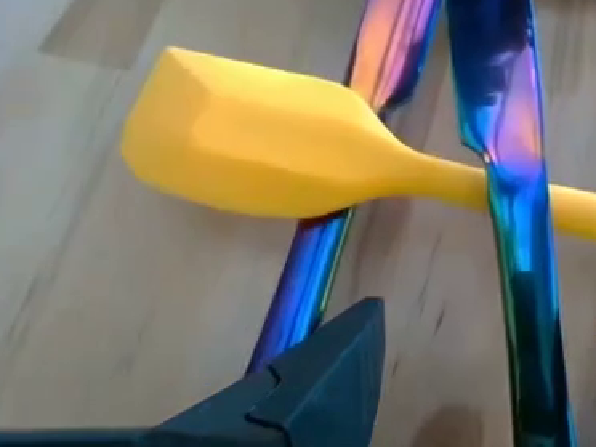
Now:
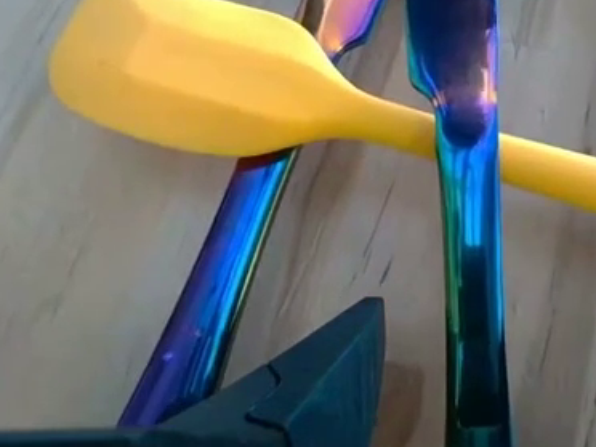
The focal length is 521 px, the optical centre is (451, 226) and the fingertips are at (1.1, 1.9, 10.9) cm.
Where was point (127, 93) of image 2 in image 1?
[191, 163]
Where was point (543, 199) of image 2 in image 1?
[586, 243]
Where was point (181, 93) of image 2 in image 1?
[245, 162]
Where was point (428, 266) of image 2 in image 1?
[482, 310]
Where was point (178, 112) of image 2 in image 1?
[239, 178]
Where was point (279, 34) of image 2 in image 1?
[331, 99]
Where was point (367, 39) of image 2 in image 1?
[412, 97]
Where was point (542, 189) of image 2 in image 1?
[584, 234]
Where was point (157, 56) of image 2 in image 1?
[219, 127]
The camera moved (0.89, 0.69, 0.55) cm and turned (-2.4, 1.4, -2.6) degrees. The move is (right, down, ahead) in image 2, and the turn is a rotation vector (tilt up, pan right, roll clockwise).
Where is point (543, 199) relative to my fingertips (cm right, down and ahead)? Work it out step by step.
Match in image 1: (586, 243)
Lens distortion: small
Without the rotation = (586, 243) rotated by (2.4, -1.4, 2.6) degrees = (572, 227)
Shift in x = 572 − 543 = 29 px
Pixels from centre = 572 − 451 = 121 px
Depth = (focal length × move right − pixels from centre × move ahead) / shift = (521 × 0.89 − 121 × 0.55) / 29 = (463.69 − 66.55) / 29 = 397.14 / 29 = 13.7 cm
Right of the camera = (x − centre x) × depth / focal length = (543 − 451) × 13.7 / 521 = 2.4 cm
Down from the camera = (y − centre y) × depth / focal length = (199 − 226) × 13.7 / 521 = -0.7 cm
Offset = (right, down, depth) − fingertips = (2.4, -0.7, 13.7) − (1.1, 1.9, 10.9) = (1.3, -2.6, 2.8) cm
Is that point where the fingertips would close? no
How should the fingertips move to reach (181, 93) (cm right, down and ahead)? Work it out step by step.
Match in image 1: (245, 162)
Lens distortion: small
Without the rotation = (245, 162) rotated by (2.4, -1.4, 2.6) degrees = (232, 129)
Shift in x = 232 − 181 = 51 px
Pixels from centre = 232 − 451 = -219 px
Depth = (focal length × move right − pixels from centre × move ahead) / shift = (521 × 0.89 − (-219) × 0.55) / 51 = (463.69 − (-120.45)) / 51 = 584.14 / 51 = 11.5 cm
Right of the camera = (x − centre x) × depth / focal length = (181 − 451) × 11.5 / 521 = -6.0 cm
Down from the camera = (y − centre y) × depth / focal length = (93 − 226) × 11.5 / 521 = -2.9 cm
Offset = (right, down, depth) − fingertips = (-6.0, -2.9, 11.5) − (1.1, 1.9, 10.9) = (-7.1, -4.8, 0.6) cm
Is that point where the fingertips would close? no
